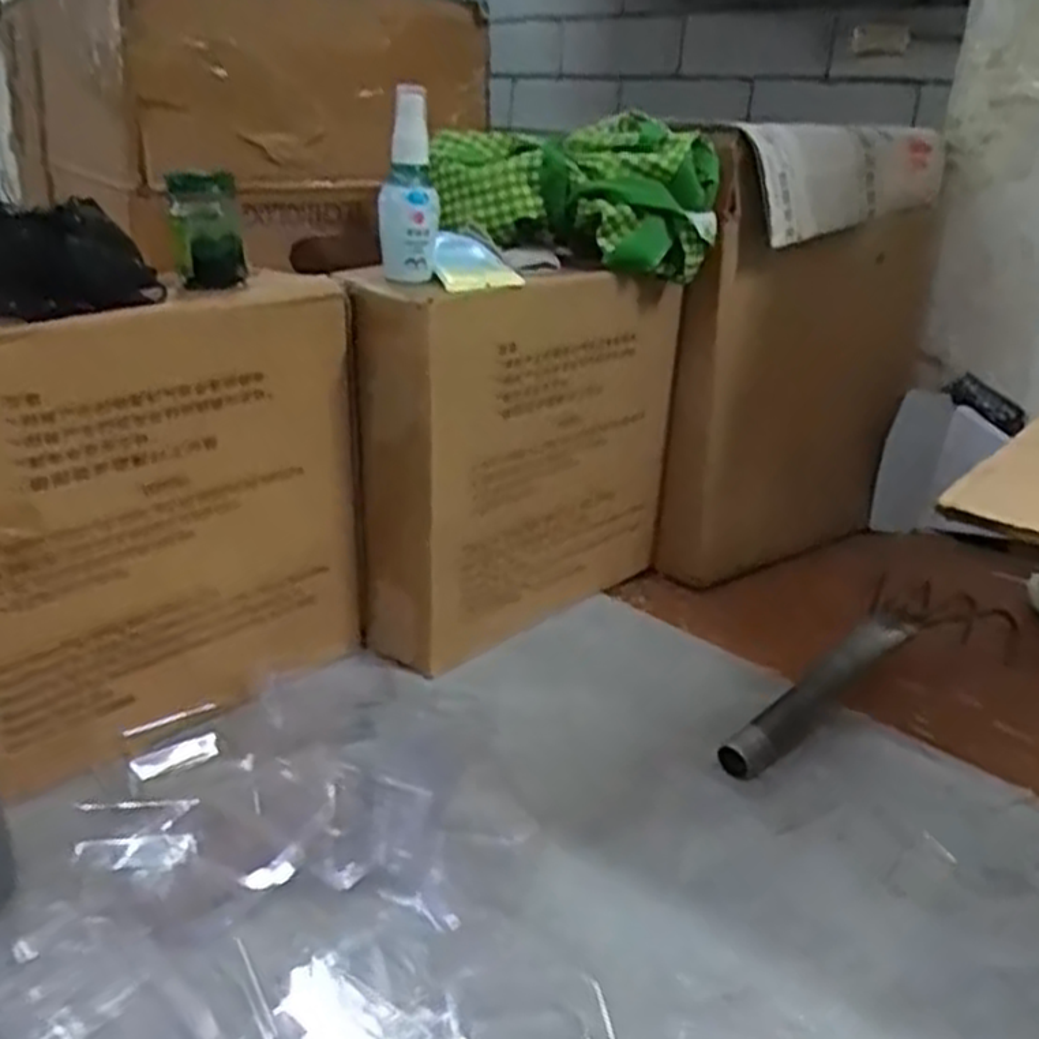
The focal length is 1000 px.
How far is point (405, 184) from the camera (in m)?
0.64
